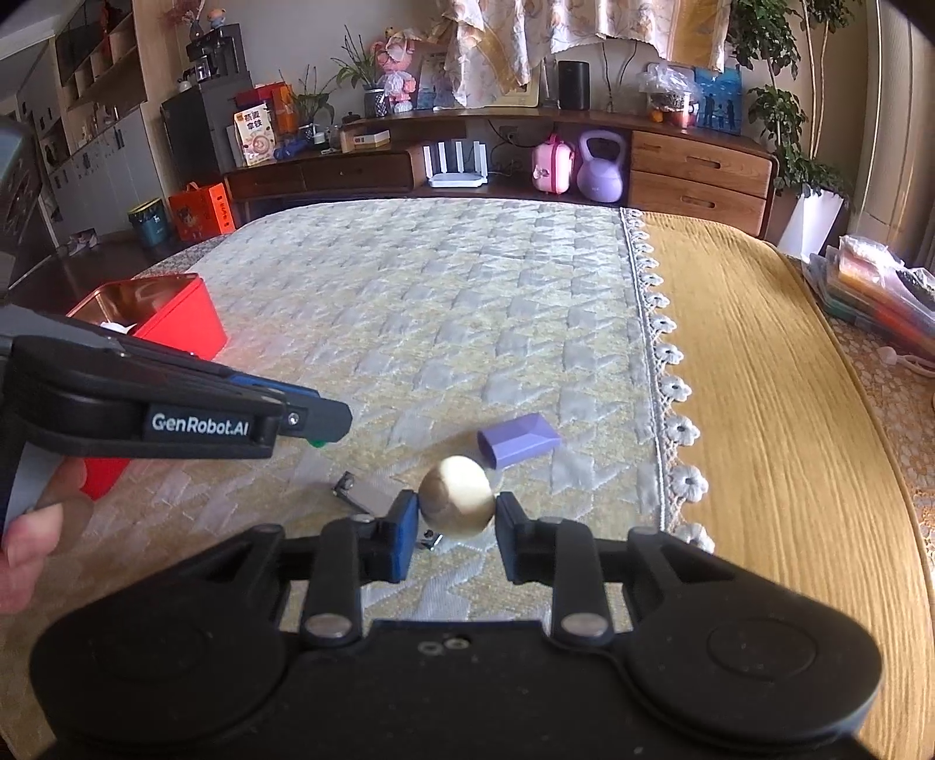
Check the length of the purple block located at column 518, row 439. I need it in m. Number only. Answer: 0.037
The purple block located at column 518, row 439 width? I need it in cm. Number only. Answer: 2.1
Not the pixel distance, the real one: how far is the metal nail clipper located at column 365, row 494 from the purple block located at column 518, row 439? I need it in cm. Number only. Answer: 7.8
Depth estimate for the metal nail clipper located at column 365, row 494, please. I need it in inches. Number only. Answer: 8.1
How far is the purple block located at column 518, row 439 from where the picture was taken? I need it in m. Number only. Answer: 0.204
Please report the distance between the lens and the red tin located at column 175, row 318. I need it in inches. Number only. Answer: 10.3
